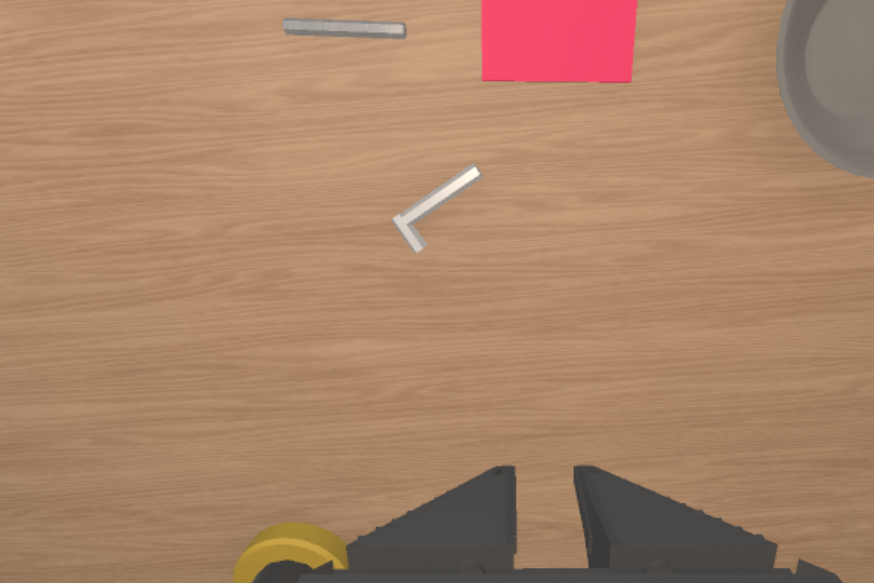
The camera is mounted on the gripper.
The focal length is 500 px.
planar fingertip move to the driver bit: 99 mm to the left, 154 mm up
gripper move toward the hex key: 57 mm to the left, 62 mm up, 184 mm forward
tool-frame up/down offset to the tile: 157 mm up
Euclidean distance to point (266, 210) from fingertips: 257 mm
